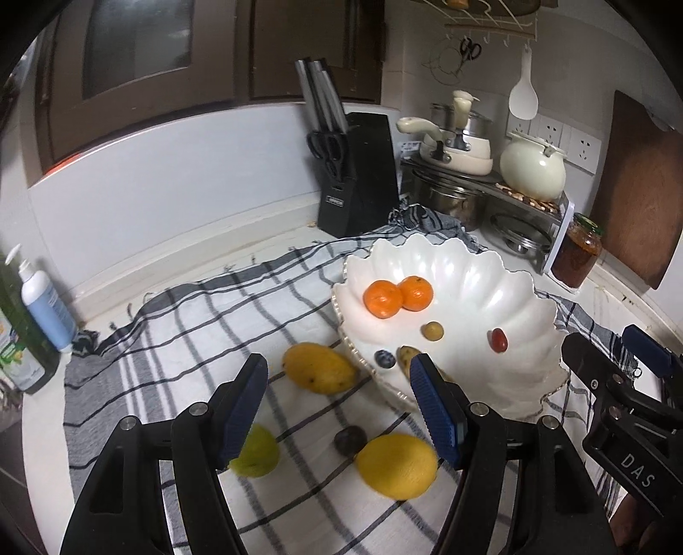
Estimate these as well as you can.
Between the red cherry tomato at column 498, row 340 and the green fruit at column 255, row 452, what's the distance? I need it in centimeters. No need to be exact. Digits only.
29

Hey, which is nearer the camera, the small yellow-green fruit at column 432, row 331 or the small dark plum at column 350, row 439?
small dark plum

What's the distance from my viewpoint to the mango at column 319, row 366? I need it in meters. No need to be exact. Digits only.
0.24

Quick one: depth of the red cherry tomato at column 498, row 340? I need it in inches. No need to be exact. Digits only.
11

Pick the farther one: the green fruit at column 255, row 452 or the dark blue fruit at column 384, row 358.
dark blue fruit

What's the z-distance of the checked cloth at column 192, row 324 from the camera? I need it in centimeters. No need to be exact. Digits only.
31

